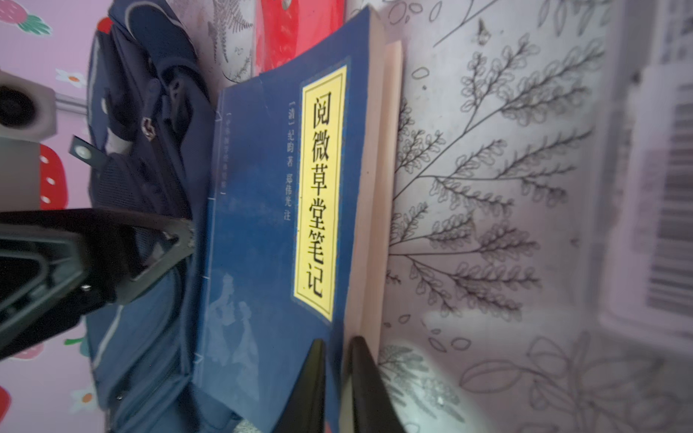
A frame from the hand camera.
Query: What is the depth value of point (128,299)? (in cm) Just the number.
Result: 17.1
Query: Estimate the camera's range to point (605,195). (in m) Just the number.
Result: 0.067
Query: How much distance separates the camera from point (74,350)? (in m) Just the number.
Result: 0.584
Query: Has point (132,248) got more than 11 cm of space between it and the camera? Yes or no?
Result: Yes.
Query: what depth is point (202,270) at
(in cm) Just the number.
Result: 17.6
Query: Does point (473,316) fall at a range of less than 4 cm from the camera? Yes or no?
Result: No.
